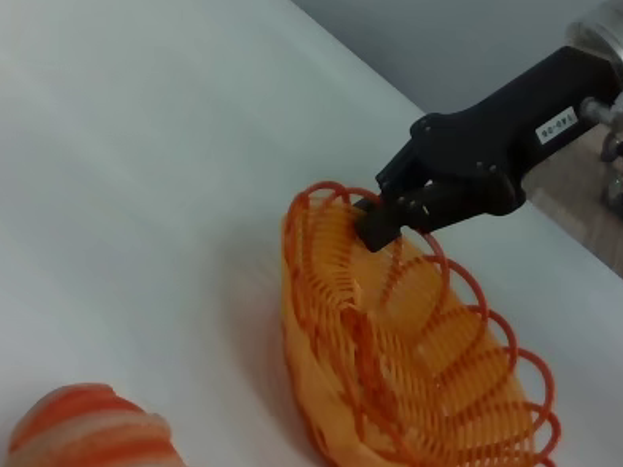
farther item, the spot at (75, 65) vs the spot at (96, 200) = spot at (75, 65)
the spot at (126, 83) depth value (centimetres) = 52.2
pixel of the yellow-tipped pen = not in view
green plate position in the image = can't see any green plate
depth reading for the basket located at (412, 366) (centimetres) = 45.2
